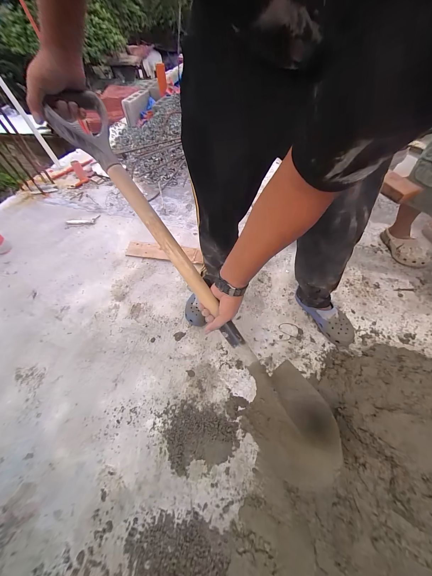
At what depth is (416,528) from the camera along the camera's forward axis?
0.482 meters

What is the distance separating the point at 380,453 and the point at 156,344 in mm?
786

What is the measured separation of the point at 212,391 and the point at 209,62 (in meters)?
0.881

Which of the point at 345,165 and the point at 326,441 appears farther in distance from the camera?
the point at 326,441

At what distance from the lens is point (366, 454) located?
22.86 inches

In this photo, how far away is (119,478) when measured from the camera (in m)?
0.620

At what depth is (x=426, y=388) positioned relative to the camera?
65.2cm

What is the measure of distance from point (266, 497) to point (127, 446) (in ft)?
1.454

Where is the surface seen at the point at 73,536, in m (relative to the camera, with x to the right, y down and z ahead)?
(-0.377, 0.660, 0.551)

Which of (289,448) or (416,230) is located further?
(416,230)

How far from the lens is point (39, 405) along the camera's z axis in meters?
0.723

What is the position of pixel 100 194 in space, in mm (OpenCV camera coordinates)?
(-744, -604, 1337)

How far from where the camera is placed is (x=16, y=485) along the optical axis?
1.998ft

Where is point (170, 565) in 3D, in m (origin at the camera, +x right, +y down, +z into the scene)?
(-0.114, 0.699, 0.523)

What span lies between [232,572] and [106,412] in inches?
21.30

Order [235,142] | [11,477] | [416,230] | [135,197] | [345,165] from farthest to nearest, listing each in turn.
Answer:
[416,230] > [11,477] > [235,142] > [135,197] > [345,165]

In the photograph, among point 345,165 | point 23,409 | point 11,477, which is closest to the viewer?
point 345,165

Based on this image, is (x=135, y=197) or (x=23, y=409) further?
(x=23, y=409)

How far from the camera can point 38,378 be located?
2.528 feet

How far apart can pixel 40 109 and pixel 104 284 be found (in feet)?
2.416

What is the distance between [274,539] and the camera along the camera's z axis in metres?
0.545

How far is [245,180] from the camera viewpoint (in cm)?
54.5

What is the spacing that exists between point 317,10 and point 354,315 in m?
0.925
